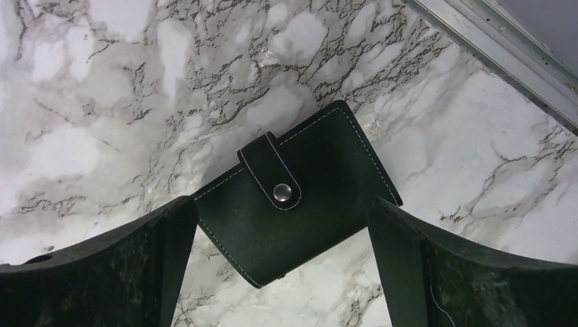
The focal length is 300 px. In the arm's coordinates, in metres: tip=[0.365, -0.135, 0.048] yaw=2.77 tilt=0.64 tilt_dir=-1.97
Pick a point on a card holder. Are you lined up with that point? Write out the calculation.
Card holder: at (300, 205)
Going straight down, the gripper lands at: (280, 197)
Error right in the picture ≈ 0.011 m
Error up in the picture ≈ -0.006 m
Picture right, in the arm's axes = (cos(yaw), sin(yaw)) = (cos(2.77), sin(2.77)) = (-0.932, 0.363)
Picture up, in the arm's axes = (-sin(yaw), cos(yaw)) = (-0.363, -0.932)
Move = error right × picture right + error up × picture up = 0.011 × (-0.932, 0.363) + (-0.006) × (-0.363, -0.932) = (-0.008, 0.010) m
New position = tip + move = (0.365, -0.135) + (-0.008, 0.010) = (0.357, -0.125) m
Length of the move = √((-0.008)² + 0.010²) = 0.013 m
Lined up (within 0.02 m)? 0.013 < 0.02, so yes
